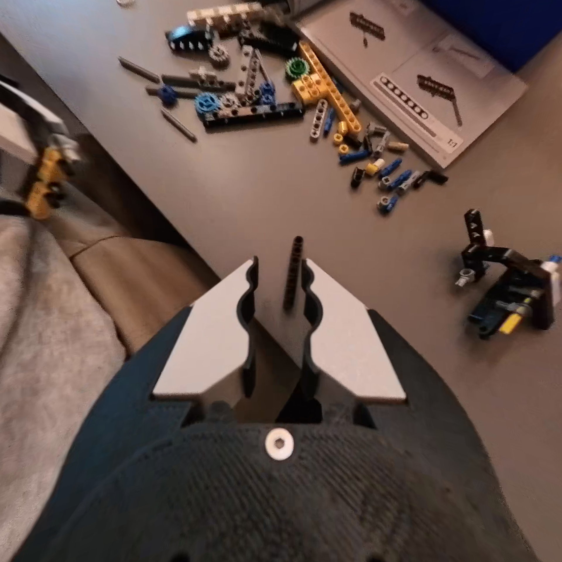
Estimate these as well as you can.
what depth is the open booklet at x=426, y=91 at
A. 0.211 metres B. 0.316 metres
A
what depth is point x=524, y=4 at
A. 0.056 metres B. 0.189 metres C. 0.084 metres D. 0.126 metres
B
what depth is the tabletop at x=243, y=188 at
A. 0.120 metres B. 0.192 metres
B
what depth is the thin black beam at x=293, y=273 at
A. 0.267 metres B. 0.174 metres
B
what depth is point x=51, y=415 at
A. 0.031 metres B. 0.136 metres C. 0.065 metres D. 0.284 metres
B
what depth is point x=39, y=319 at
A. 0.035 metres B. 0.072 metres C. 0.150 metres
C
